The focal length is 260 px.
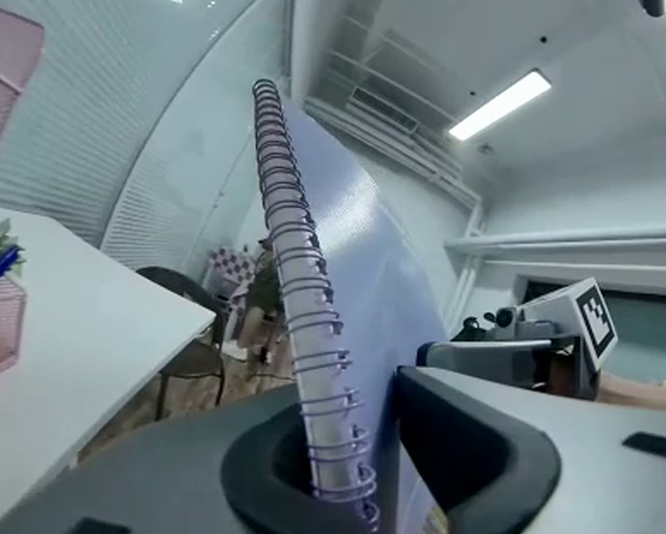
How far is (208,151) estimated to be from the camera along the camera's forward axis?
1438 mm

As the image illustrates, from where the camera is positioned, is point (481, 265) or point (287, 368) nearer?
point (287, 368)

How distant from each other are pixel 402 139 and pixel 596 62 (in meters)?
2.259

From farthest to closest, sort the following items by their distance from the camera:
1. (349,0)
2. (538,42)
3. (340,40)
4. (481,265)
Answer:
(481,265), (340,40), (349,0), (538,42)

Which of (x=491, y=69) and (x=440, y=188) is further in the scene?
(x=440, y=188)

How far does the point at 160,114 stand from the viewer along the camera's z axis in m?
0.865

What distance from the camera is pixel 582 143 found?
5.970 feet

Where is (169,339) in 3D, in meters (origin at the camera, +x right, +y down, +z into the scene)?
(-0.299, 0.134, 0.445)

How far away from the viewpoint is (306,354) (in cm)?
8.7

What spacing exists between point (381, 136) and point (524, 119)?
1.707 metres

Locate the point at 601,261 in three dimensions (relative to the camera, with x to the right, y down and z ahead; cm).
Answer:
(252.8, 2.8, 169.2)

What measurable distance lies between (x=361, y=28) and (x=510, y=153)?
2384 mm

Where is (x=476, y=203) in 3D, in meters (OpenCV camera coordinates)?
(2.009, -0.878, 3.217)

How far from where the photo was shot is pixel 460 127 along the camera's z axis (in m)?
2.138

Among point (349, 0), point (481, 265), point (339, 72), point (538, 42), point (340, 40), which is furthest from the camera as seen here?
point (481, 265)

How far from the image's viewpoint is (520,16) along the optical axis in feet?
3.802

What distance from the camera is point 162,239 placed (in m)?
1.396

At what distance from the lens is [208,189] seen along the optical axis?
1705 mm

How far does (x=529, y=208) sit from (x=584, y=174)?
80.1cm

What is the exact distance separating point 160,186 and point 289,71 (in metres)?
1.512

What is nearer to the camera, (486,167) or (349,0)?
(349,0)

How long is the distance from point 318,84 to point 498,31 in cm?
220.8

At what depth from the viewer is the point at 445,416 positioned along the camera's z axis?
0.084 meters
